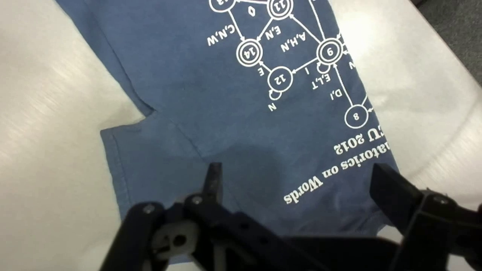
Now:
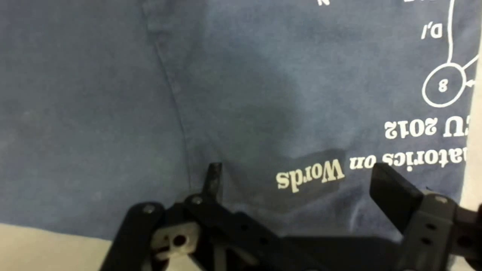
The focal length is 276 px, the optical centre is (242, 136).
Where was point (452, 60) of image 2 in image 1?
[353, 103]
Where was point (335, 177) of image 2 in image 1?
[317, 186]
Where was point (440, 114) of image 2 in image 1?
[362, 131]
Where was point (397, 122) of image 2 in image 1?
[340, 144]
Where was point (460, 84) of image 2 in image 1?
[365, 112]
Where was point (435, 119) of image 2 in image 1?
[360, 134]
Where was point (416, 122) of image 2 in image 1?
[350, 140]
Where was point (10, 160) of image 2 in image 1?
hidden
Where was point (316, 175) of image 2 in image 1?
[306, 189]
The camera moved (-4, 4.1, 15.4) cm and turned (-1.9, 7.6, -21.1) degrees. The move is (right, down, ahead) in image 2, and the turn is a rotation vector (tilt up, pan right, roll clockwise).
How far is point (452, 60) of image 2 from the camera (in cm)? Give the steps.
Same point in image 1: (353, 103)
Lens distortion: small
Without the rotation = (353, 103) rotated by (1.9, -7.6, 21.1) degrees = (319, 130)
Disparity in x = 319 − 452 = -133 px
Pixels from centre = 319 − 242 = 77 px
Depth = (focal length × move right − pixels from centre × move ahead) ÷ disparity = (276 × (-4) − 77 × 15.4) ÷ (-133) = (-1104 − 1185.8) ÷ (-133) = -2289.8 ÷ (-133) = 17.2 cm
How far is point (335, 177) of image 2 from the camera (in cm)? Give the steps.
Same point in image 1: (317, 186)
Lens distortion: small
Without the rotation = (317, 186) rotated by (1.9, -7.6, 21.1) degrees = (259, 192)
Disparity in x = 259 − 335 = -76 px
Pixels from centre = 259 − 242 = 17 px
Depth = (focal length × move right − pixels from centre × move ahead) ÷ disparity = (276 × (-4) − 17 × 15.4) ÷ (-76) = (-1104 − 261.8) ÷ (-76) = -1365.8 ÷ (-76) = 18.0 cm
